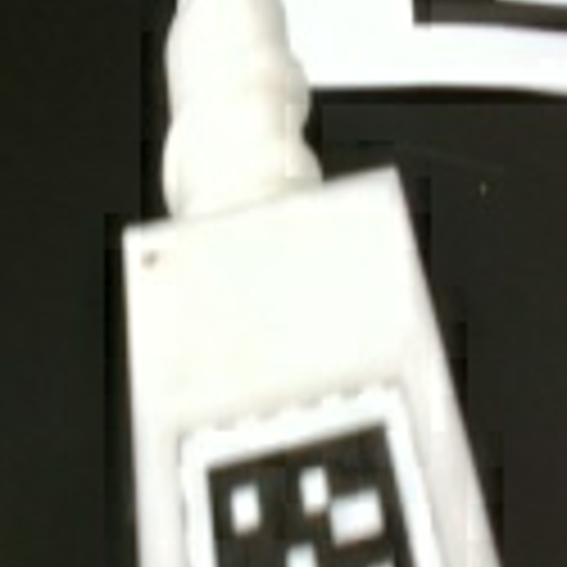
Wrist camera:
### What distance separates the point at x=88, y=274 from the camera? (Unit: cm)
roughly 13.1cm

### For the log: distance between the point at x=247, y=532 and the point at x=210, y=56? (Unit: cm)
roughly 5.2cm

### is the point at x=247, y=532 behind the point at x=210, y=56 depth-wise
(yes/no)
no

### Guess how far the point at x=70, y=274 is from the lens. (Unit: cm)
roughly 13.1cm

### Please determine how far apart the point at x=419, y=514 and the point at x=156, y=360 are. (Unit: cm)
roughly 3.2cm

